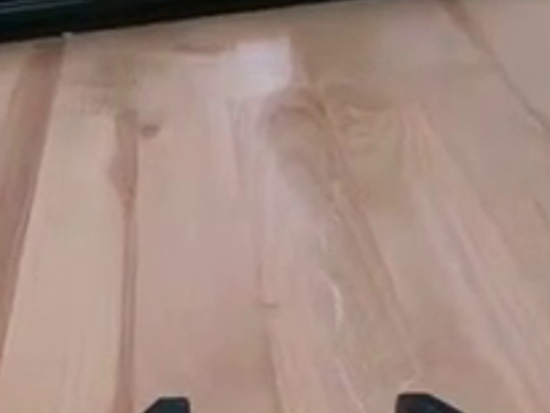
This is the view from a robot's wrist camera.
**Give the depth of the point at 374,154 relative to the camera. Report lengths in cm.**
Its depth is about 39.7 centimetres.

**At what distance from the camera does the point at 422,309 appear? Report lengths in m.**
0.302 metres or so.

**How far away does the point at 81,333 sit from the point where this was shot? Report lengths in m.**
Depth: 0.302 metres.

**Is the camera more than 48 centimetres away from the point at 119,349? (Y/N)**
N.

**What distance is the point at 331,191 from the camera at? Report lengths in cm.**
37.2 centimetres or so.

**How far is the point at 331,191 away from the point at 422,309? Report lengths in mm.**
About 86 millimetres.

